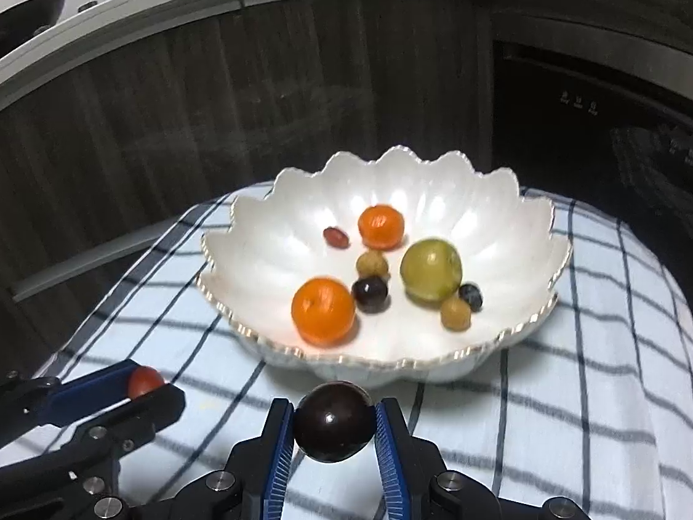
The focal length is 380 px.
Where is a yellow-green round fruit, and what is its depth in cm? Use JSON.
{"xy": [430, 272], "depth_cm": 26.8}
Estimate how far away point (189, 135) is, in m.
0.517
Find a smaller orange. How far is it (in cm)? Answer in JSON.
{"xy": [381, 226], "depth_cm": 33.4}
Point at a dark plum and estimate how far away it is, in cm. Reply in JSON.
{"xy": [333, 429], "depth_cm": 11.0}
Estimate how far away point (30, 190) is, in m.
0.466
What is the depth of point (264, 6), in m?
0.418
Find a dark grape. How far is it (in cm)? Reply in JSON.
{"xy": [370, 294], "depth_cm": 28.3}
